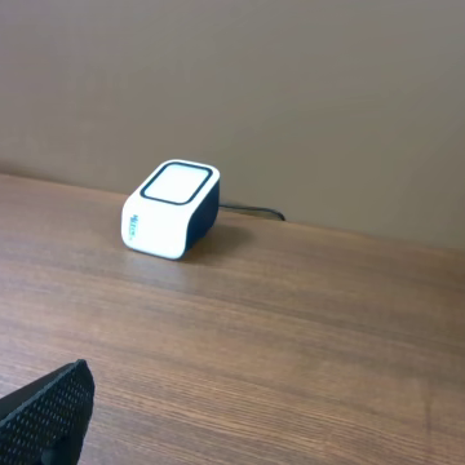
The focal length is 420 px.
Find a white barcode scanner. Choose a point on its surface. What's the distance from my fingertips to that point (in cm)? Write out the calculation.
Where the fingertips would meet: at (293, 384), depth ~ 9.5 cm
White barcode scanner: at (171, 208), depth ~ 49.5 cm
Ahead = object depth - fingertip depth = 49.5 - 9.5 = 40.0 cm
Right of the fingertips ~ -14.5 cm
Down from the fingertips ~ -6.1 cm
Distance = sqrt(ahead**2 + right**2 + down**2) = sqrt(40.0**2 + (-14.5)**2 + (-6.1)**2) = 43.0 cm
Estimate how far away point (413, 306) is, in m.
0.47
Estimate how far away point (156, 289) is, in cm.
44.8
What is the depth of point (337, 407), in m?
0.33
